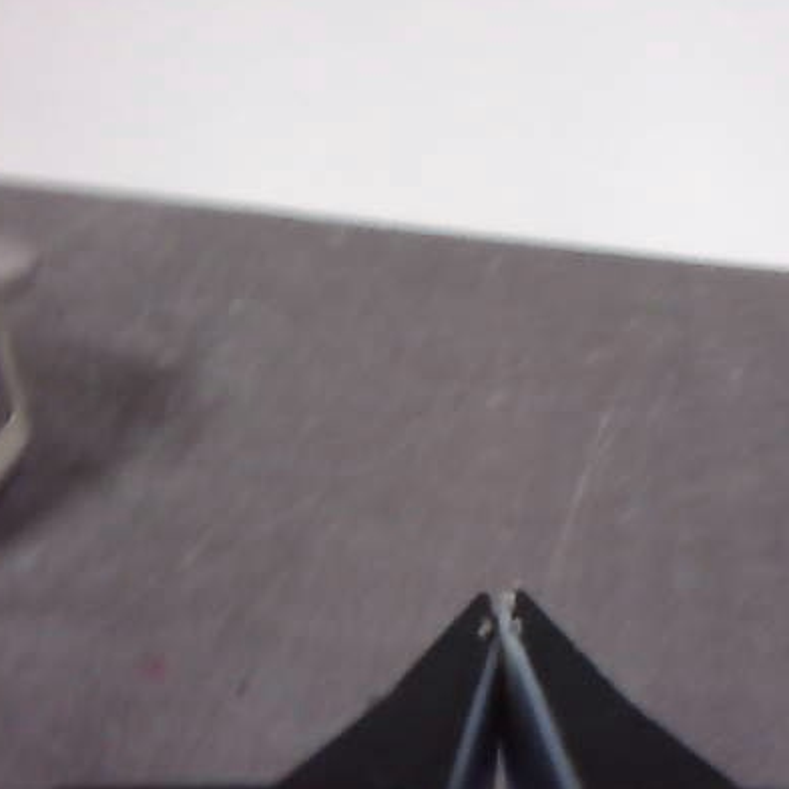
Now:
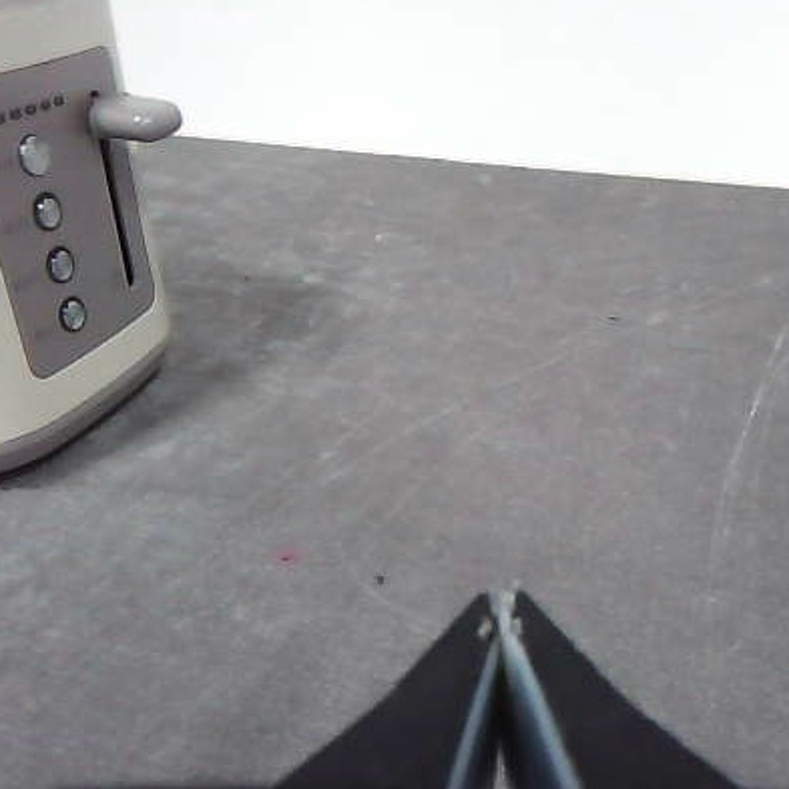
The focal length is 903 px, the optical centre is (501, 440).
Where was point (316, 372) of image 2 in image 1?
[177, 465]
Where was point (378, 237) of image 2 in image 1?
[235, 307]
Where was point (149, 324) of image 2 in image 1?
[8, 437]
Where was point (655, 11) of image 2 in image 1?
[497, 89]
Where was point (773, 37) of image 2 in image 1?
[604, 118]
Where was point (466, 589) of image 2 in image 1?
[322, 694]
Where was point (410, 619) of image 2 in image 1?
[270, 727]
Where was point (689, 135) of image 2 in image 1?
[531, 201]
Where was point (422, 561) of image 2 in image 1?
[281, 667]
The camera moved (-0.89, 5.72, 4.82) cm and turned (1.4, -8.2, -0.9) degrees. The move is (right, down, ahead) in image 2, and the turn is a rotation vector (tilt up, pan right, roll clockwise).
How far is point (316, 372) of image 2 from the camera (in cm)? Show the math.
Match in image 1: (177, 465)
Lens distortion: small
Without the rotation = (177, 465) rotated by (-1.4, 8.2, 0.9) degrees = (316, 482)
Disparity in y = 482 - 372 = 110 px
Pixels from centre = 482 - 440 = 42 px
Depth = (focal length * move down - pixels from centre * move ahead) / disparity = (903 * 5.72 - 42 * 4.82) / 110 = (5165.16 - 202.44) / 110 = 4962.72 / 110 = 45.1 cm
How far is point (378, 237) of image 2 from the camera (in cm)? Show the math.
Match in image 1: (235, 307)
Lens distortion: small
Without the rotation = (235, 307) rotated by (-1.4, 8.2, 0.9) degrees = (373, 330)
Disparity in y = 330 - 237 = 93 px
Pixels from centre = 330 - 440 = -110 px
Depth = (focal length * move down - pixels from centre * move ahead) / disparity = (903 * 5.72 - (-110) * 4.82) / 93 = (5165.16 - (-530.2)) / 93 = 5695.36 / 93 = 61.2 cm
